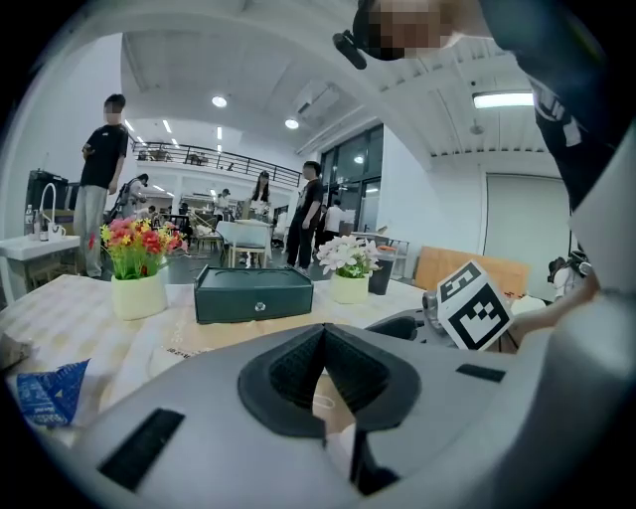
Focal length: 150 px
* **deeper object, the point at x=377, y=175 vs the point at x=397, y=135:** the point at x=377, y=175
* **the point at x=339, y=166 range from camera:** 5.38 m
* **depth at the point at x=403, y=253:** 2.84 m
* **the point at x=259, y=262 camera depth:** 1.89 m
* **distance from camera to the point at x=313, y=123:** 4.97 m
